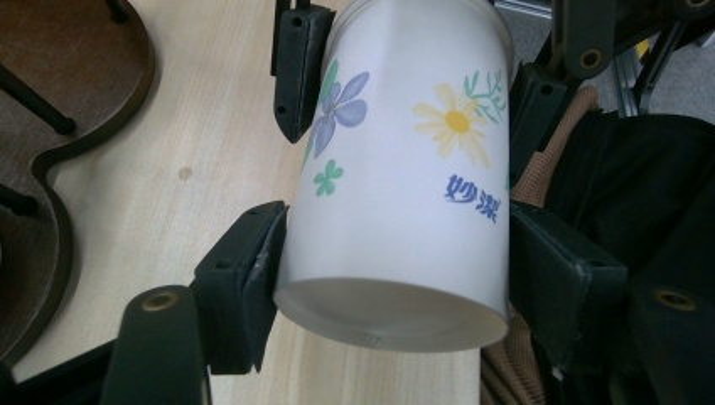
- How far from the camera would you say the spot at 646,191 is?
Options: 0.248 meters | 0.362 meters
- 0.248 meters
- camera to the spot at 181,91 distance pls
Options: 0.187 meters | 0.051 meters | 0.121 meters | 0.078 meters
- 0.187 meters
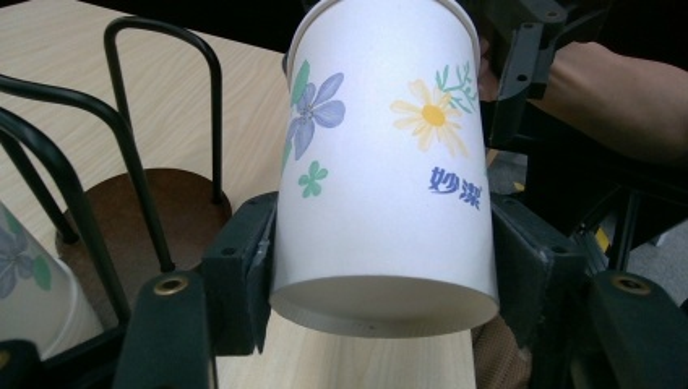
- How far from the camera would you say the spot at 666,158 is?
Options: 1.394 meters | 0.668 meters | 0.153 meters | 0.320 meters
- 0.320 meters
- camera to the spot at 523,269 distance pls
Options: 0.007 meters | 0.033 meters | 0.015 meters | 0.072 meters
- 0.072 meters
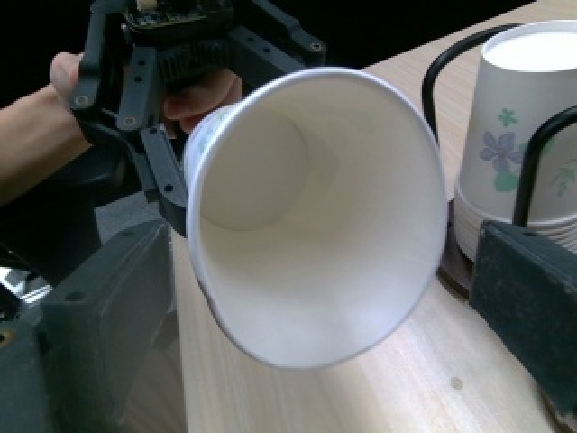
- How far from the camera would you say the spot at 276,170 is?
Options: 0.157 meters | 0.088 meters | 0.281 meters | 0.503 meters
- 0.157 meters
- camera to the spot at 64,206 distance pls
Options: 0.390 meters | 0.184 meters | 0.268 meters
- 0.390 meters
